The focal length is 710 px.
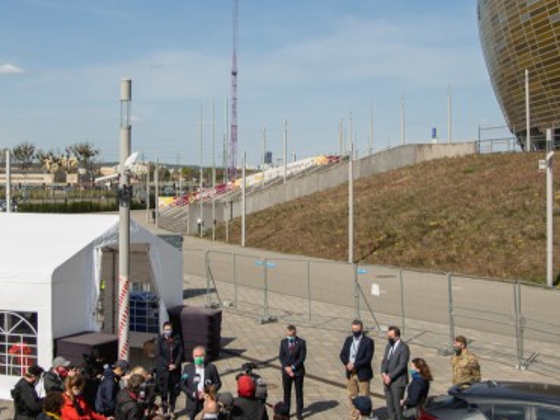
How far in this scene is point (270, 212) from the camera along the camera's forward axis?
166 ft

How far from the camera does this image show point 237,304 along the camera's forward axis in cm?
2313

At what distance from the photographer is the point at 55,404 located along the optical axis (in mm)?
8106

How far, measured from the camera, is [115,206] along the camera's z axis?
70.8m

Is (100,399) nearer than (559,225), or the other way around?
(100,399)

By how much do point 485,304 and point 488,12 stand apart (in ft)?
196

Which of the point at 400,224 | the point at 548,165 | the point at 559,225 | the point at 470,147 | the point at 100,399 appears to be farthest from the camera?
the point at 470,147

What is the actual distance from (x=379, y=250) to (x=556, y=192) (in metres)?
9.75

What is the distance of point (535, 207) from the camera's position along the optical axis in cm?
3498

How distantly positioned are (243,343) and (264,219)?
31.1m

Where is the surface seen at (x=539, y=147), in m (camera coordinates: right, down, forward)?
(23.97, -5.88, 66.15)

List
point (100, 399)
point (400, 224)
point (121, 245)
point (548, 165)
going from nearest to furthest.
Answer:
point (100, 399), point (121, 245), point (548, 165), point (400, 224)

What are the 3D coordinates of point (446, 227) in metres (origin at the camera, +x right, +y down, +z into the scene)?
(8.22, 0.81, 35.62)

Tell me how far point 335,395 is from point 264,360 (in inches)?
116

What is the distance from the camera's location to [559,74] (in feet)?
205

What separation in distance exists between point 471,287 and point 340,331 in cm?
785

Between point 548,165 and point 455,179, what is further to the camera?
point 455,179

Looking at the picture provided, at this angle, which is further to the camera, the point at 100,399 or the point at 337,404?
the point at 337,404

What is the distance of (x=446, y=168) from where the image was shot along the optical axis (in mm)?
50964

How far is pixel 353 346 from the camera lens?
11.6 meters

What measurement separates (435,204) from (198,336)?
26.9 m

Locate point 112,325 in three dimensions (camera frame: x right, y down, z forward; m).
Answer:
(-3.37, 2.30, 14.27)

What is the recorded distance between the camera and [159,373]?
11639mm
